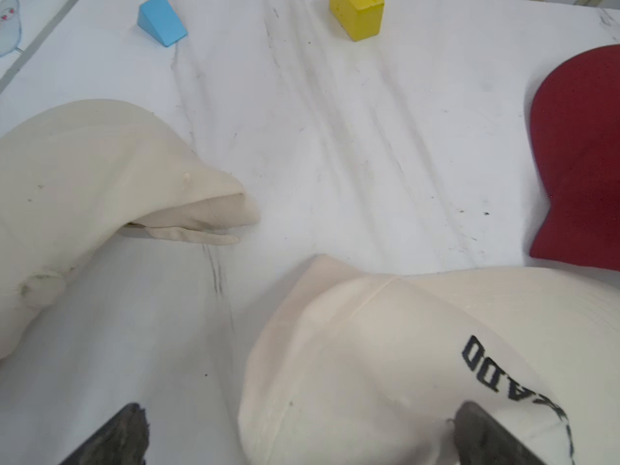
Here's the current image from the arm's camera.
- Viewed from the camera, which direction does the yellow block located at [357, 5] move if it trades places with the small blue block located at [158, 19]: right or left?
A. left B. right
- A
- For a person standing opposite the camera and facing it, which side of the small blue block located at [158, 19] is the yellow block located at [357, 5] on from their point of view, right or left?
A. right B. left
- B
